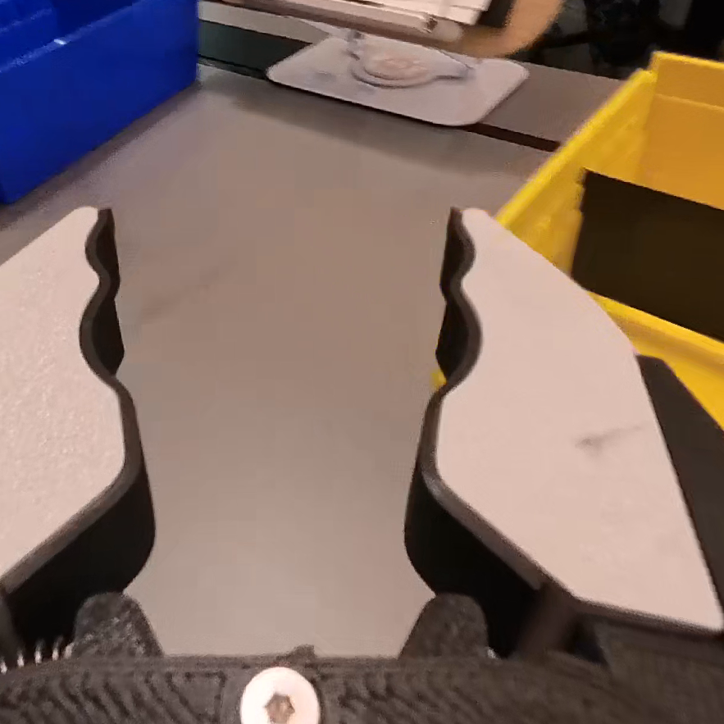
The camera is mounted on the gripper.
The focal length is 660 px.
### Tell me the distance from the viewpoint to pixel (129,659). In centimetres, please.
5.6 cm

### Tell me the distance from the viewpoint to pixel (82,603). In centimetres, please.
7.2 cm

### How far off is pixel (611,325) from whoever took this picture (centimetres)?
10.0 cm

### What's the range from the camera to pixel (149,321) (centimetres)?
38.5 cm

### Determine the distance from pixel (82,603) to pixel (149,321). In centimetres, please.
33.2 cm

